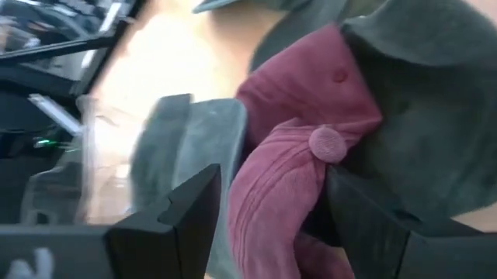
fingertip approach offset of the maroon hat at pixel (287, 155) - 0.9cm.
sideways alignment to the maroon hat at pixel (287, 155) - Right 0.8cm.
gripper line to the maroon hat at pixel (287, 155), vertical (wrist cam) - Up 0.8cm.
